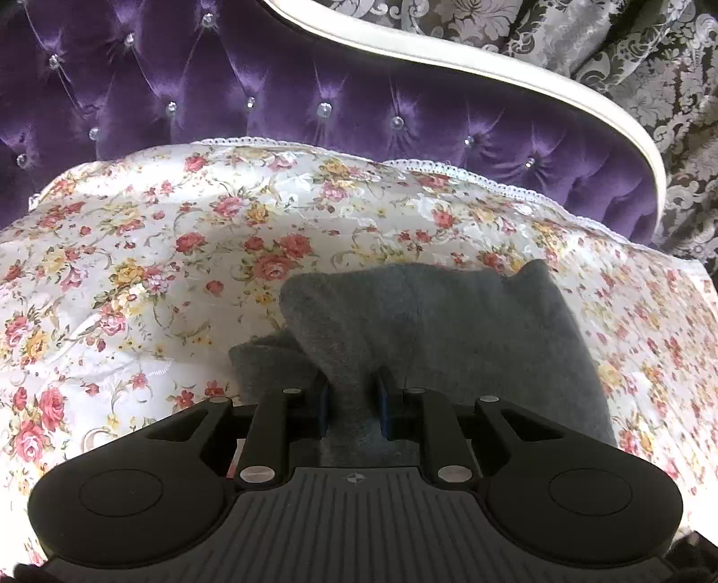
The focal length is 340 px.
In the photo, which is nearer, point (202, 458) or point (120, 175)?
point (202, 458)

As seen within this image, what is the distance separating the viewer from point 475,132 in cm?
36.5

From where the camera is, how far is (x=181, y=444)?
0.220 ft

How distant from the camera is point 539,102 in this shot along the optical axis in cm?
33.7

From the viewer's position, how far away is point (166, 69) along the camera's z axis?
0.871ft

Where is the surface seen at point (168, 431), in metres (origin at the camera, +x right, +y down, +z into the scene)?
(-0.050, 0.035, 0.074)

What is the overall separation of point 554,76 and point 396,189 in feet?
1.000

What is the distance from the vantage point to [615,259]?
369 mm

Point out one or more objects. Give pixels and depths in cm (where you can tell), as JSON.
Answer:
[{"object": "small grey fleece garment", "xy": [448, 323]}, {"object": "floral cover", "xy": [179, 250], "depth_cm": 22.3}, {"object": "purple tufted backrest", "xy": [269, 90], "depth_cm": 32.3}]

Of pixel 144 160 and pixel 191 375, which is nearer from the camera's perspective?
pixel 191 375

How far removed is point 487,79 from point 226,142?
1.082 ft

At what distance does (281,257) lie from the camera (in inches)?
9.44

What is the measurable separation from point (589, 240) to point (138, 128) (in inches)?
23.03

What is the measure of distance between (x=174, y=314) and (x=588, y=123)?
1.778ft

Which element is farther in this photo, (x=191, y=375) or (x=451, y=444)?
(x=191, y=375)

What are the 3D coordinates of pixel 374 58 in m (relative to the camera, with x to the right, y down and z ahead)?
(0.022, -0.286, 0.320)

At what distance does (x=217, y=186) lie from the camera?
0.887 ft

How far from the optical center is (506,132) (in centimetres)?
36.0
